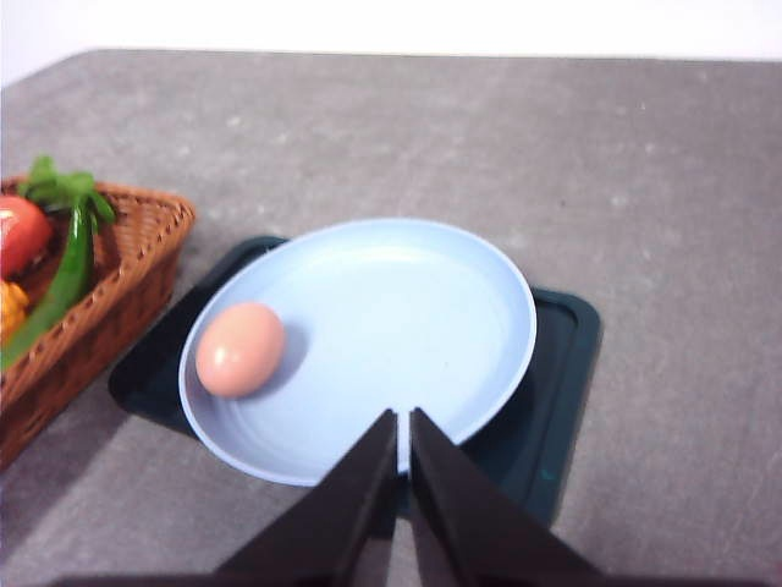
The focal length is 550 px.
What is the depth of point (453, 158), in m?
0.492
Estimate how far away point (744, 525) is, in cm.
23.8
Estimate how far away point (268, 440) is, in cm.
28.6
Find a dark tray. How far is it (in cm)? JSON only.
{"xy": [522, 449], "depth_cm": 27.1}
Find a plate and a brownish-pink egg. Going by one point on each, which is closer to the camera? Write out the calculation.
Plate: pixel (406, 314), depth ≈ 34.1 cm
Brownish-pink egg: pixel (242, 343), depth ≈ 29.5 cm
Depths: 29.5 < 34.1
Closer to the camera: brownish-pink egg
